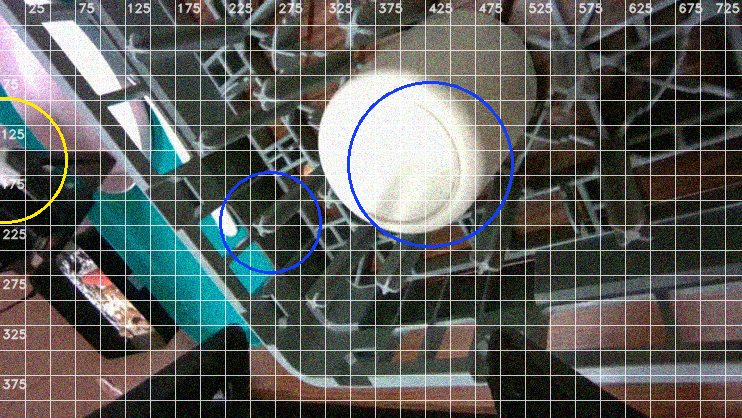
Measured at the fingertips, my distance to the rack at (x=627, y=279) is 0.143m.
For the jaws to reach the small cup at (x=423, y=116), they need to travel 0.016m to the right, 0.050m up and 0.035m forward.
